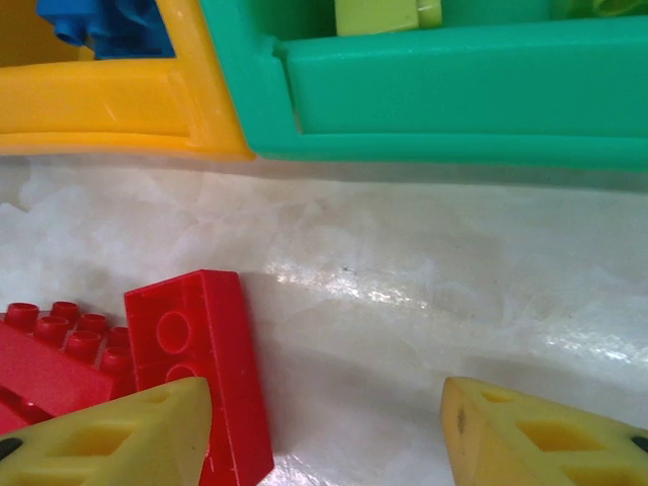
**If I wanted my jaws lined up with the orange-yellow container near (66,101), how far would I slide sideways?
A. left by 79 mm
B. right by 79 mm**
A.

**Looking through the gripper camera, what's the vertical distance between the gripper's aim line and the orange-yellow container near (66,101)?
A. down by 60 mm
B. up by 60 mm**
B.

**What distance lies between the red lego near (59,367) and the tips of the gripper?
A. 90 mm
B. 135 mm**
A.

